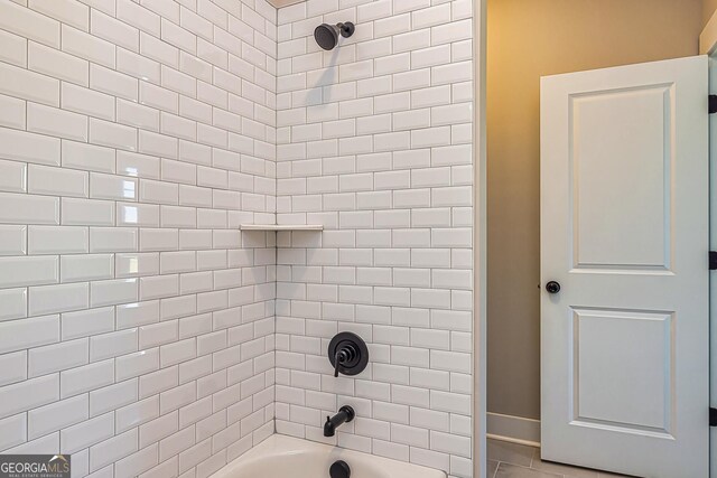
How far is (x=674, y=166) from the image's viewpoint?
6.99ft

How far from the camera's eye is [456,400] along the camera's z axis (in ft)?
4.74

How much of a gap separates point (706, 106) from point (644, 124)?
0.27 metres

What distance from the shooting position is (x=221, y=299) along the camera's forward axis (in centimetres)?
147

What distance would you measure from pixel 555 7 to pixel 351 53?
65.8 inches

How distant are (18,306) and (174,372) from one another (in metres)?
0.50

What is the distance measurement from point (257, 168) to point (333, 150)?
0.32 m

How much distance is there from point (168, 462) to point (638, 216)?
8.05 ft

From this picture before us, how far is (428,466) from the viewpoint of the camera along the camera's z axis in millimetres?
1484

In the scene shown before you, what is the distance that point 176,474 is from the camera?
130 centimetres

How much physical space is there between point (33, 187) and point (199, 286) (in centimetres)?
57

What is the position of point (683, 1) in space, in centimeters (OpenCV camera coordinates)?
(180, -132, 225)

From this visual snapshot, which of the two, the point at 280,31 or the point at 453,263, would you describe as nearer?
the point at 453,263

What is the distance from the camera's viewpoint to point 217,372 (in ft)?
4.78

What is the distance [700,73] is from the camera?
2098mm

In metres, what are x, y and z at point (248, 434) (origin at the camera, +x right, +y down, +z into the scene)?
(-0.44, 0.78, 1.61)

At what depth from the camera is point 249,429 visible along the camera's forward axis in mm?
1612

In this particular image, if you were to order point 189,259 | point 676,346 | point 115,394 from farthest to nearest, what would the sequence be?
point 676,346, point 189,259, point 115,394

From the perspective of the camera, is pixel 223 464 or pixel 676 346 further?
pixel 676 346

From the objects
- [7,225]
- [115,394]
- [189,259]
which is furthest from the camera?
[189,259]

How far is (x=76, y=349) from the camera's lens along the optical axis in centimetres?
102

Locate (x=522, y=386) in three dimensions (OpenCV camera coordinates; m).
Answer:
(1.05, 0.95, 2.61)
